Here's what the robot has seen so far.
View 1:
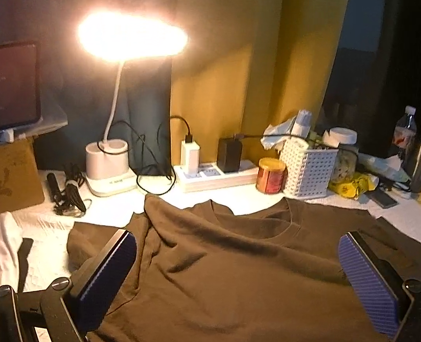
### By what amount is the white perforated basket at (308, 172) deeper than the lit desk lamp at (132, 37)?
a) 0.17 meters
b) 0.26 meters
a

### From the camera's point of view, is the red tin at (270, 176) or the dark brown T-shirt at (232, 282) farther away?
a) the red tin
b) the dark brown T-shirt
a

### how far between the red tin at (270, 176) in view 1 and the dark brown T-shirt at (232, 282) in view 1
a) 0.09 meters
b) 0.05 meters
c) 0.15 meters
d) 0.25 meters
d

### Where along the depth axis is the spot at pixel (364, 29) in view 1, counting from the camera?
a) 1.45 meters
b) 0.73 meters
b

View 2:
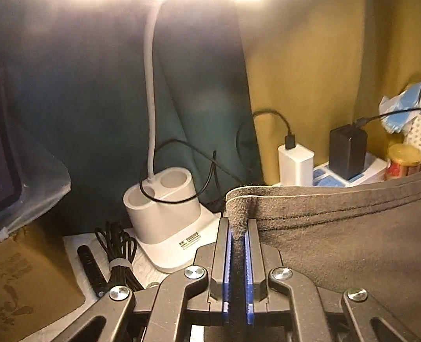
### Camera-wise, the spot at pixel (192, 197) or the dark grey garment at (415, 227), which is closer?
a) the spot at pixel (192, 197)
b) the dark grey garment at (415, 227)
b

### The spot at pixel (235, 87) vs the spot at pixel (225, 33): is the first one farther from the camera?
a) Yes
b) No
a

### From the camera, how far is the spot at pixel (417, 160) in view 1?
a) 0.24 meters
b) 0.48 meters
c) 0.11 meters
b

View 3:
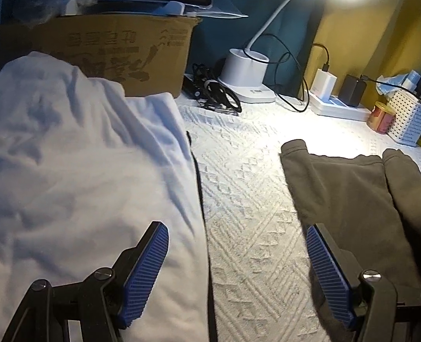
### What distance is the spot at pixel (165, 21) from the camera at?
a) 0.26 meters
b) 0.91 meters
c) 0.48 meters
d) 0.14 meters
a

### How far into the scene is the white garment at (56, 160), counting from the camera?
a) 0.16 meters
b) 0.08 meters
a

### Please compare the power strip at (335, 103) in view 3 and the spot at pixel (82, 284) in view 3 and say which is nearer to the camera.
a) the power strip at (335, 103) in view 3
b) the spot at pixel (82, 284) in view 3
b

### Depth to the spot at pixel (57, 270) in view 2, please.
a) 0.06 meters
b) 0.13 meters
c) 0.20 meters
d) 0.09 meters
c

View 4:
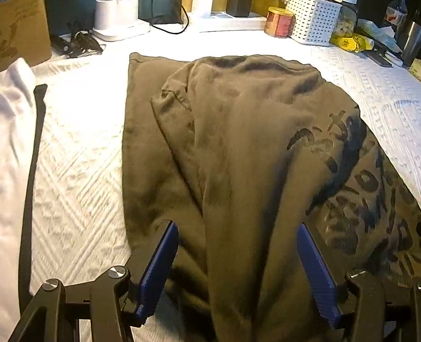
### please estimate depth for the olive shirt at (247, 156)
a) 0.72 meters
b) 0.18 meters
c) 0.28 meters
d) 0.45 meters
b

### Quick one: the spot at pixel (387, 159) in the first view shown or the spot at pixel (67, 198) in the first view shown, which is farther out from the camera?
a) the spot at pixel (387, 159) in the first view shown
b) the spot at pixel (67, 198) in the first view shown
a

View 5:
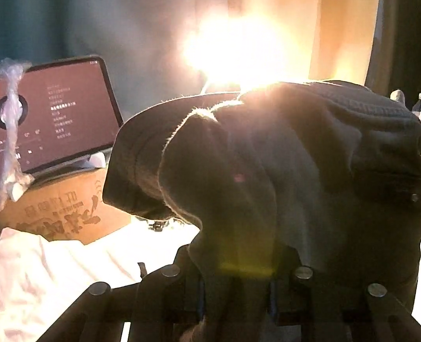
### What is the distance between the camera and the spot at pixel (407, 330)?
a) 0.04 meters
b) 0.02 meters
a

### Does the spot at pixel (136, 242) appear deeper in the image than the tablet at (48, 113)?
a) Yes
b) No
a

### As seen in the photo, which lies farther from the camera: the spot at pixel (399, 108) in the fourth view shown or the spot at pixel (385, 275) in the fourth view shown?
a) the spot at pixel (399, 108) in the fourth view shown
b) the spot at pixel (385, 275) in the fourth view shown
a

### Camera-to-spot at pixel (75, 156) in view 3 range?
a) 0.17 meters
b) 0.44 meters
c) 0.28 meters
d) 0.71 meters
a

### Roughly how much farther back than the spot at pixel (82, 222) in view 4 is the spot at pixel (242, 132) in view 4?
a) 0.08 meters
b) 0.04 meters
b

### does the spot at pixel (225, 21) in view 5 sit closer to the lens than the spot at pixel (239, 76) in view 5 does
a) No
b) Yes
b

